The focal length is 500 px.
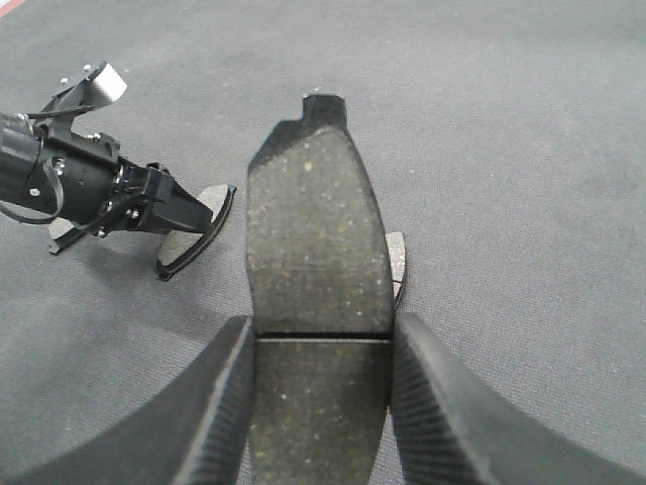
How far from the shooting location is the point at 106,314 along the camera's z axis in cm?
41.9

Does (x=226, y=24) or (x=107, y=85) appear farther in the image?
(x=226, y=24)

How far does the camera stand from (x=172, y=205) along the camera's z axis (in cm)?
39.2

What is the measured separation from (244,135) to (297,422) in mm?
463

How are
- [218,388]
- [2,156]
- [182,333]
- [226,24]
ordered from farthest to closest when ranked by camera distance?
[226,24] → [182,333] → [2,156] → [218,388]

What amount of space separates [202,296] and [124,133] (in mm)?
271

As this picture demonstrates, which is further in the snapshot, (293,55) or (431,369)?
(293,55)

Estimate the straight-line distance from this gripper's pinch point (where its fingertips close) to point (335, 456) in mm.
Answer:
26

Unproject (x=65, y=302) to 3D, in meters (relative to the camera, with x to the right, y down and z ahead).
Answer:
(-0.224, 0.067, 0.435)

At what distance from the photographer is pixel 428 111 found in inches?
21.06

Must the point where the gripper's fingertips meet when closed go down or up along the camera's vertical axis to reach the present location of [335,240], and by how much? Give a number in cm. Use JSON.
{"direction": "up", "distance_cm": 2.6}

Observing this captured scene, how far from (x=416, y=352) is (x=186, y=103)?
571 millimetres

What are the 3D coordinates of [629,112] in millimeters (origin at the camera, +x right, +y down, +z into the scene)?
(295, -109, 491)

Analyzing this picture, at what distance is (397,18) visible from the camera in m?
0.675

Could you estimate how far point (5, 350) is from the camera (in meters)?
0.413

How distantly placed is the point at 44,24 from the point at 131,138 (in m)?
0.410

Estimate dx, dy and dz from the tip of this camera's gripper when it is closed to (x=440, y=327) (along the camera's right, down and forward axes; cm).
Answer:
(8.5, 4.5, 24.7)

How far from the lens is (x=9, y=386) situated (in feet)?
1.278

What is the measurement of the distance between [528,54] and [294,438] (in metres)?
0.575

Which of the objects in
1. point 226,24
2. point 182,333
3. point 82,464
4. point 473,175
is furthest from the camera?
point 226,24

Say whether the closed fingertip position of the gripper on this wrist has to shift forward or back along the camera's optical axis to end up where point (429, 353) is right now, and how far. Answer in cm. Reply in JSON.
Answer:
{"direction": "back", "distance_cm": 2.2}

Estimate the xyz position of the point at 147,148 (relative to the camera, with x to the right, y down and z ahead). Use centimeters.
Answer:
(-19.7, -8.7, 56.2)

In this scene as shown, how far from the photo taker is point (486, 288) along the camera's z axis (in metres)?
0.384

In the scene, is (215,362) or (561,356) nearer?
(215,362)

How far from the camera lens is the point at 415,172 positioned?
18.76 inches

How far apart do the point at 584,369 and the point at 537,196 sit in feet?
0.519

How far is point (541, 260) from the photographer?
1.291 feet
